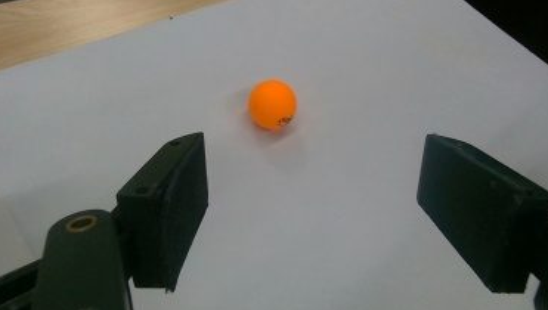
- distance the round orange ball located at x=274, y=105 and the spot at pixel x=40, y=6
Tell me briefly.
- ~10.5 in
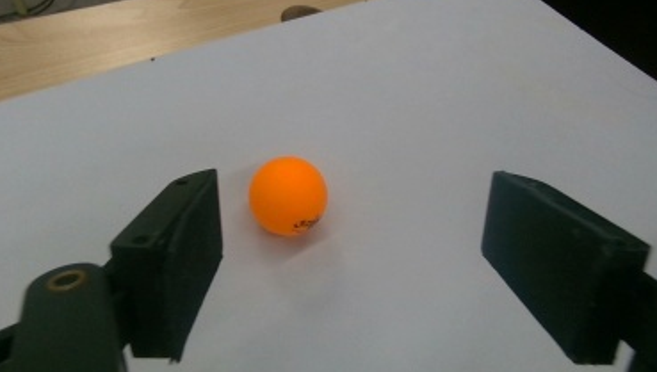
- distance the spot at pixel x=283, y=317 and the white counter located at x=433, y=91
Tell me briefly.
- ~8.1 in
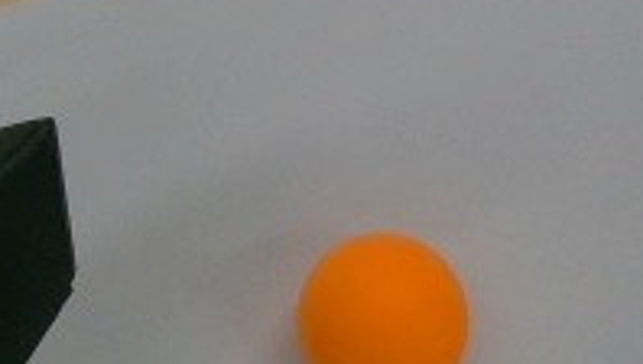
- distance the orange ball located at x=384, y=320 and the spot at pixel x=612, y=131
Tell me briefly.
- ~4.5 in
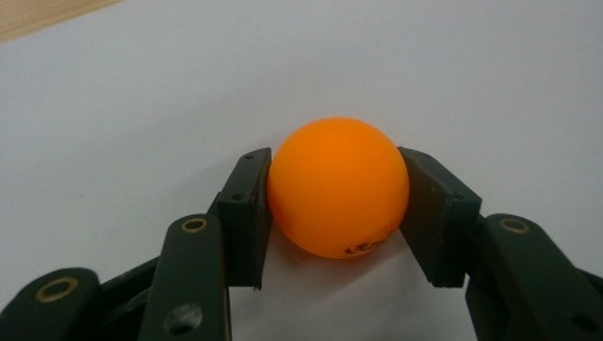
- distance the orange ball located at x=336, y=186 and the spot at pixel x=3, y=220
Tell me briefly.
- ~4.7 in
